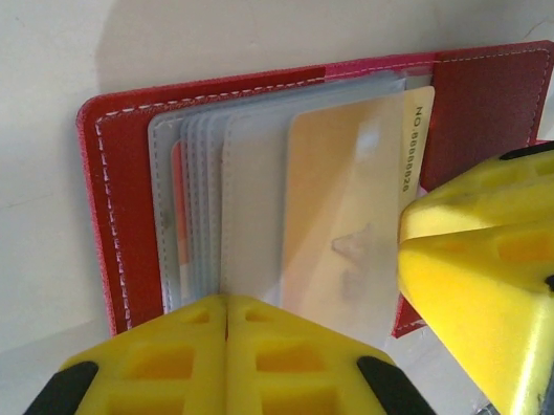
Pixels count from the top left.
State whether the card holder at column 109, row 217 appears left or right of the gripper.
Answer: Left
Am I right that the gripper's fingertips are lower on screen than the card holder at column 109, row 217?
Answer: Yes
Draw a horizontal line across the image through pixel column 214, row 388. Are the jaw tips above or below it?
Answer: Above
